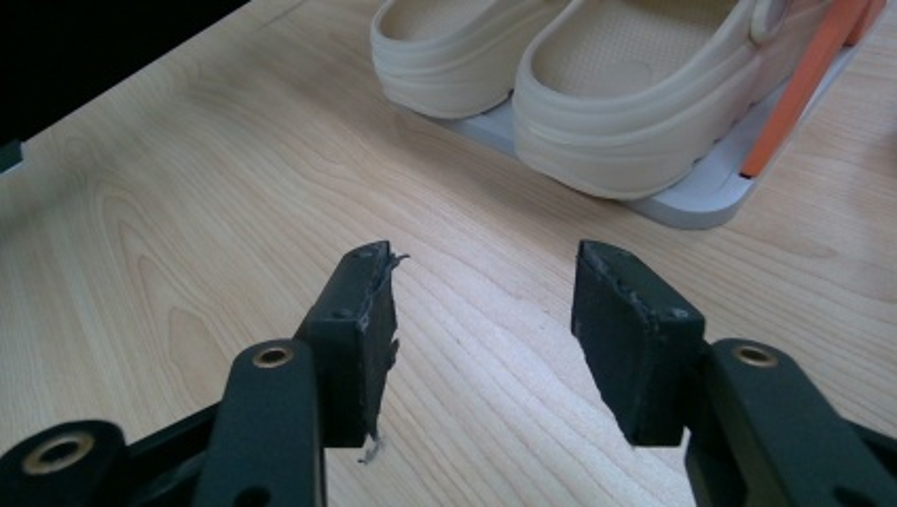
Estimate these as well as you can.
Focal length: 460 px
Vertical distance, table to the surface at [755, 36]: 2.3in
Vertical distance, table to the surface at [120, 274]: 0.0in
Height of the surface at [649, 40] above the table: 1.6in
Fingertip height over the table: 3.6in
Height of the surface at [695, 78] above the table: 2.4in
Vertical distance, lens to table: 7.3in
